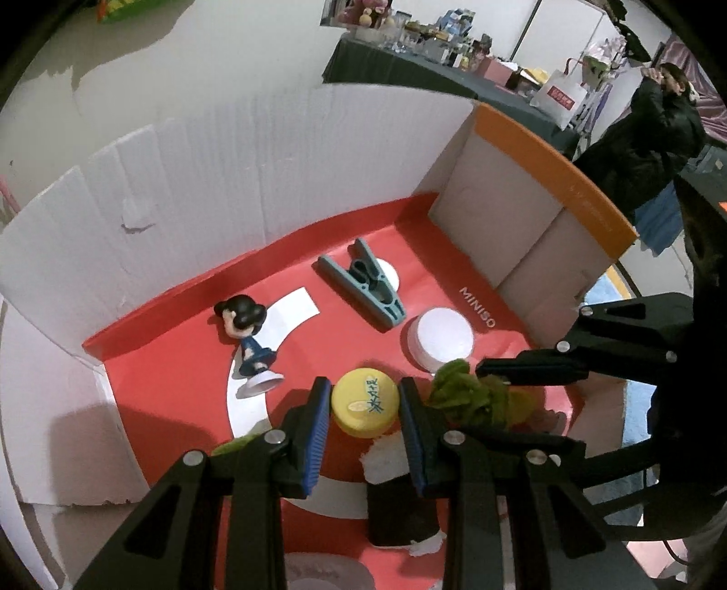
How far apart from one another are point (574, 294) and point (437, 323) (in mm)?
97

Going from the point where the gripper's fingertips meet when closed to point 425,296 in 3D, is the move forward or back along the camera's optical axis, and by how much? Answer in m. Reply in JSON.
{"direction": "forward", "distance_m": 0.047}

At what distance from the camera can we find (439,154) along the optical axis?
15.8 centimetres

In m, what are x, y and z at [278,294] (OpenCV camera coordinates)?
(-0.049, -0.012, 0.156)

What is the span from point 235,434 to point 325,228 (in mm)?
124

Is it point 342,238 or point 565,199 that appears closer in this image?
point 565,199

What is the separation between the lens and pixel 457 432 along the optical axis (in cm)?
7.9

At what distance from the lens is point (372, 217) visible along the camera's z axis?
0.177 metres

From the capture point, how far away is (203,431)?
0.372ft

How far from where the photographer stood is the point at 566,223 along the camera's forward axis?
127 millimetres

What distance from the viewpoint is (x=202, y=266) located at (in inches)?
4.79

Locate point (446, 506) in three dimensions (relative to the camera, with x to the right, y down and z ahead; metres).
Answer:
(0.043, 0.101, 0.117)

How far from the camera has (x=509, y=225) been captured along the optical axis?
163 mm

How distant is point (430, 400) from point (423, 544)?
69mm

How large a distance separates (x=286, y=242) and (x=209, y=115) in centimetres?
8.5

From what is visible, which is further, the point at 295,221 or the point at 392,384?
the point at 295,221

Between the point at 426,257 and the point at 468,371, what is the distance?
0.318ft

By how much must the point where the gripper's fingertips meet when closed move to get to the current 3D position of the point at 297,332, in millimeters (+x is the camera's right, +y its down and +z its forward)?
(-36, -25, 19)

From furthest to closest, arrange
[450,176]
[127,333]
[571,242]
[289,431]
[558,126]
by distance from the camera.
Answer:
[558,126]
[450,176]
[571,242]
[127,333]
[289,431]

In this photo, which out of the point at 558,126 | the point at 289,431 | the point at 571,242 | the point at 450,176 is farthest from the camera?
the point at 558,126

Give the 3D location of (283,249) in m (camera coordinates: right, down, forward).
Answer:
(-0.045, -0.037, 0.150)

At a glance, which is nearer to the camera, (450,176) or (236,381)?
(236,381)

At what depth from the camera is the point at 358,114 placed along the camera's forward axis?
0.351ft

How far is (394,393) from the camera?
113 mm

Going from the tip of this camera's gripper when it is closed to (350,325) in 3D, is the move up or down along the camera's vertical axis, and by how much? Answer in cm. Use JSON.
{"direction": "up", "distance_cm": 2.9}

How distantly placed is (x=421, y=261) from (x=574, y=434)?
0.165 metres

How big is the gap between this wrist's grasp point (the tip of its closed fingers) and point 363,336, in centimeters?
3.5
